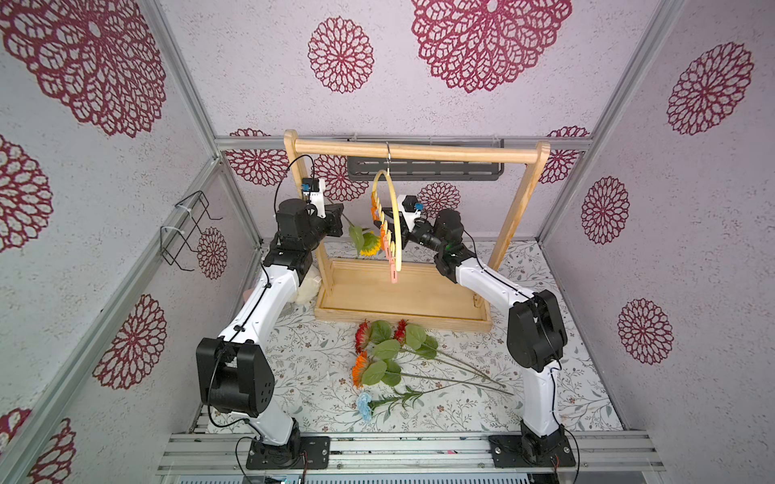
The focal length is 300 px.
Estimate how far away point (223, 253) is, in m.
1.041
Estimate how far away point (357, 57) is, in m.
0.786
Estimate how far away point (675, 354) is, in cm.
71.0
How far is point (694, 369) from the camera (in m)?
0.667
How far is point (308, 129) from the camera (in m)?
0.929
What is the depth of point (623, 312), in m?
0.863
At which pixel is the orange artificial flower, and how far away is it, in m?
(365, 371), 0.821 m
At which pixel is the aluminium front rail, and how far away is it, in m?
(598, 451), 0.775 m
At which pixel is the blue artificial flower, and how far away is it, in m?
(365, 404), 0.787 m
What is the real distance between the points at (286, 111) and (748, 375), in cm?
122.9
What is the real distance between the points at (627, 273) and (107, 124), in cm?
130.4
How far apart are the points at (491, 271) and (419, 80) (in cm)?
56.8
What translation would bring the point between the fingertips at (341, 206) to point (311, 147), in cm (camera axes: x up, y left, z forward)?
9.0, 3.8, -16.9
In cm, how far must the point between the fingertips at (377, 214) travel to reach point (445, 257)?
21.7
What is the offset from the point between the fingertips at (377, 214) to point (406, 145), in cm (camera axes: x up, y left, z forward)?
11.2, -6.6, -17.8
